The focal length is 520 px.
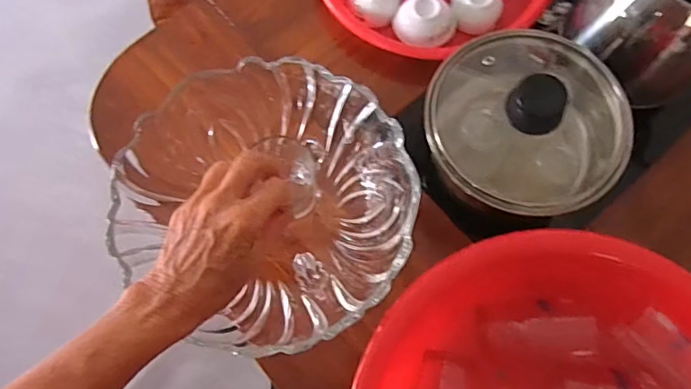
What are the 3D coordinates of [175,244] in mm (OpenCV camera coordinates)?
(-113, 34, 351)

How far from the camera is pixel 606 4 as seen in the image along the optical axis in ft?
1.539

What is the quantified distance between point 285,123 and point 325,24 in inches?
6.41

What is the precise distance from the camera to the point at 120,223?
15.63 inches

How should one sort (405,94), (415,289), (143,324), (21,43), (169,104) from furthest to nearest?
(21,43)
(405,94)
(169,104)
(415,289)
(143,324)

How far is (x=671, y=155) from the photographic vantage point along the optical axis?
501 mm

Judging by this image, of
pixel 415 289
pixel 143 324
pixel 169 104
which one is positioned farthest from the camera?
pixel 169 104

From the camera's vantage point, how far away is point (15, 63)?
1.531 meters

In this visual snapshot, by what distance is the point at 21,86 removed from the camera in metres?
1.535

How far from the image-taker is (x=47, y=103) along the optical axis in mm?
1538

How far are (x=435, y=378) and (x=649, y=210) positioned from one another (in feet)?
0.839

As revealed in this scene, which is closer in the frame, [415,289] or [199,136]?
[415,289]

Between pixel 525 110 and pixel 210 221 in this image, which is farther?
pixel 525 110

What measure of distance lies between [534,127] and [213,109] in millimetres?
268

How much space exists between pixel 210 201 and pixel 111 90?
10.49 inches

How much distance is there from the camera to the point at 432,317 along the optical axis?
41.0cm

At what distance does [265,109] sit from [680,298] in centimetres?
36.1

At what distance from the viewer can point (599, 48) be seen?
0.476m

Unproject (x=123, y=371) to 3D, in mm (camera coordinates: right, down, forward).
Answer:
(-135, 108, 319)

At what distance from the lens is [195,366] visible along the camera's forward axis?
117.7 centimetres

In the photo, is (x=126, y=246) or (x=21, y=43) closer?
(x=126, y=246)

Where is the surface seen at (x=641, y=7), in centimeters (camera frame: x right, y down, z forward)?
(25.1, -15.9, 44.5)

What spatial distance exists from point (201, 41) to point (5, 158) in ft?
4.051
